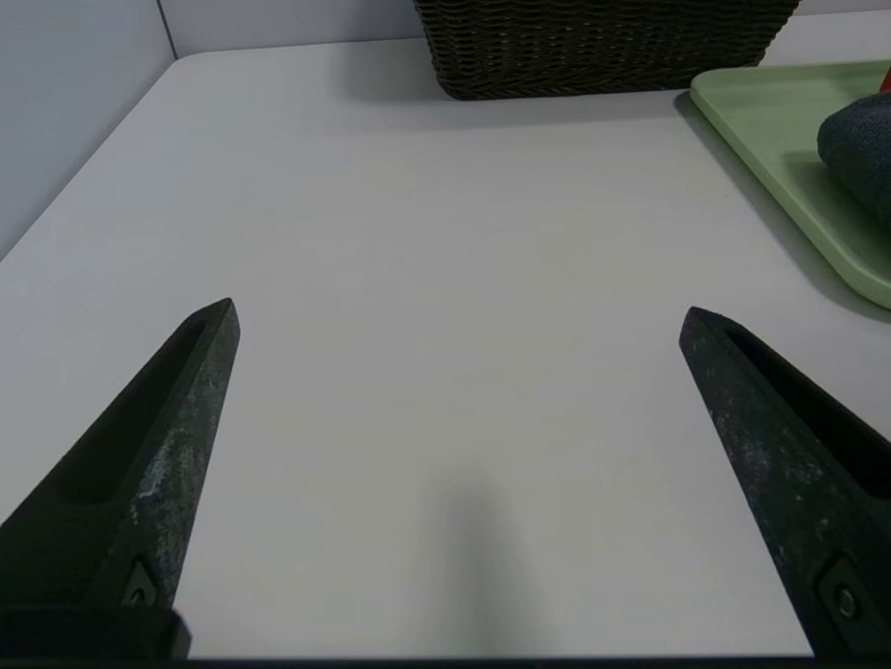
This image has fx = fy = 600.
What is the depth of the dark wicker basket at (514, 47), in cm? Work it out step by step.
Actual span ≈ 23.5 cm
Opposite edges: (430, 49), (764, 49)
Span in the image = 764 - 430 = 334 px
Depth = focal length * actual span / span in the image = 600 * 23.5 / 334 = 42.2 cm
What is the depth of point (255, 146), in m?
0.417
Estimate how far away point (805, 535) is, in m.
0.085
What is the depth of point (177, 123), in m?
0.458
